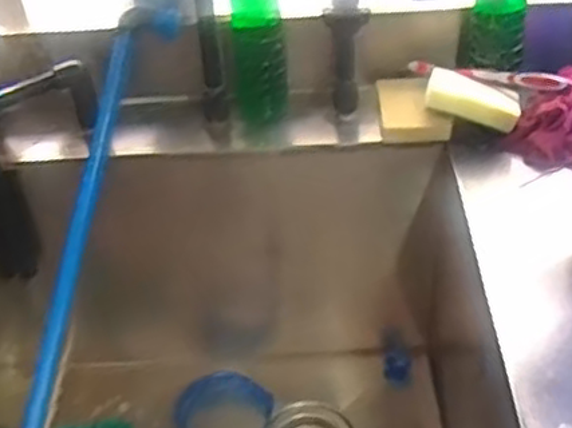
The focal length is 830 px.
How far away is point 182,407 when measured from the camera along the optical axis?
3.502 ft

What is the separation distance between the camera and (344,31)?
878 mm

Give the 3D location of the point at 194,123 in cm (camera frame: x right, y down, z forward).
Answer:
(-11.1, -11.0, 101.1)

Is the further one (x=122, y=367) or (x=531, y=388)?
(x=122, y=367)

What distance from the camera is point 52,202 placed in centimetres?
101.9

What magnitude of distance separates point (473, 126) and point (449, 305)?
0.259 metres

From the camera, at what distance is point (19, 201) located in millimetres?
978

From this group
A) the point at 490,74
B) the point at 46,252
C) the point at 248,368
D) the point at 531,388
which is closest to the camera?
the point at 531,388

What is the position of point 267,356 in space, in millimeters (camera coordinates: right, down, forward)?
(-26, 195, 1146)

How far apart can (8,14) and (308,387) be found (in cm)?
62.5

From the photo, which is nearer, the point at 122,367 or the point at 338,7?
the point at 338,7

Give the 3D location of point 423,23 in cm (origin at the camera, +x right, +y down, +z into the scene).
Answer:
(16.3, -22.5, 97.6)

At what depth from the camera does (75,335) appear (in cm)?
120.3

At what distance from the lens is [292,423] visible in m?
1.053

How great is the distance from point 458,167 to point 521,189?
0.224 feet

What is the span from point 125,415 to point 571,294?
59.6 cm

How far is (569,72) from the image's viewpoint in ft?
3.151

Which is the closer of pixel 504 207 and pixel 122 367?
pixel 504 207

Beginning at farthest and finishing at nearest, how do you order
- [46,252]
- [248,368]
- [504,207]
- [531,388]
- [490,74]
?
[248,368]
[46,252]
[490,74]
[504,207]
[531,388]

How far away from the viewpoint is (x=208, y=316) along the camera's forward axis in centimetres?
116.5

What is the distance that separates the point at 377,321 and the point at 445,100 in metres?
0.372

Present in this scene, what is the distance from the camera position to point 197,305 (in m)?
1.169
